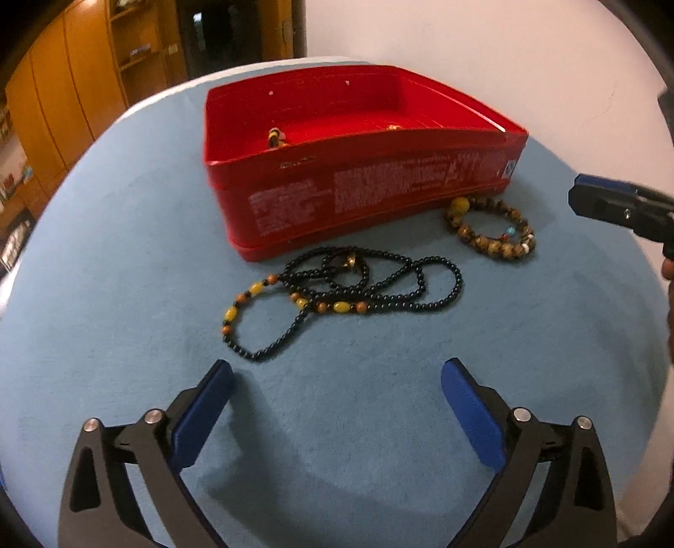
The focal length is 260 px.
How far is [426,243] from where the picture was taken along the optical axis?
15.3 centimetres

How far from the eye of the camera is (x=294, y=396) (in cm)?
10.4

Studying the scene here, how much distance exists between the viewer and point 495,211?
175mm

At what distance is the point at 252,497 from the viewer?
77 millimetres

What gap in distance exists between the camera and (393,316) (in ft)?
0.411

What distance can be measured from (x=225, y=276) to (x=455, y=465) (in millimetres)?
152

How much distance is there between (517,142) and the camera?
144mm

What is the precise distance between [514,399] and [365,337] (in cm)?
8.5

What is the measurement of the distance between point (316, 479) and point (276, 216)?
0.403 ft

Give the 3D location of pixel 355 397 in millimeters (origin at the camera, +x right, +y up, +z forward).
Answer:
(8, -48, 104)

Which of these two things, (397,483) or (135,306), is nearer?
(397,483)

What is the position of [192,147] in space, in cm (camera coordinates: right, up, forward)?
(-17.0, 16.4, 24.0)

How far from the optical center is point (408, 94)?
0.262 m

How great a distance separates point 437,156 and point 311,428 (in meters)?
0.157

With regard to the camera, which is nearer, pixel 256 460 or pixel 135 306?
pixel 256 460

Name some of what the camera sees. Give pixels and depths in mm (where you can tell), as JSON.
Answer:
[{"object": "red tin tray", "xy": [379, 197], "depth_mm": 142}, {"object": "brown bead bracelet", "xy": [493, 229]}]

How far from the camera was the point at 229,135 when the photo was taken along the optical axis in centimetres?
24.0

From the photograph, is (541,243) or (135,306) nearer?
(135,306)
